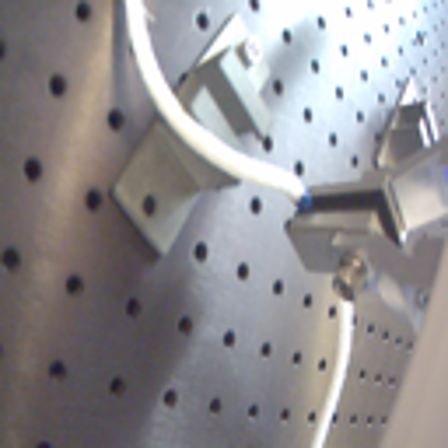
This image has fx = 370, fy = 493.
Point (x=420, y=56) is 0.0 centimeters above the table.
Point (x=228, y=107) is 1.8 centimeters above the table.
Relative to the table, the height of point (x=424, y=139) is 2.9 centimeters.
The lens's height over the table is 13.2 centimeters.
